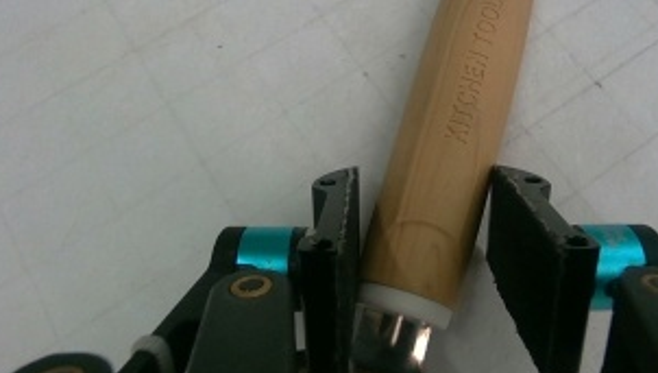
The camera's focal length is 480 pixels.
> How far off is the spot at pixel [591, 210] from whoever took this picture, in mm? Roughly is fine. Return JSON.
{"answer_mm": 104}
> From the camera, how far is the spot at pixel [561, 258], in mm? Roughly is fine. Return JSON.
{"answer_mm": 64}
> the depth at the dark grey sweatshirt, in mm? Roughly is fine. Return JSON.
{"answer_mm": null}
> Find a kitchen utensil and give the pixel. Return JSON.
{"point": [456, 134]}
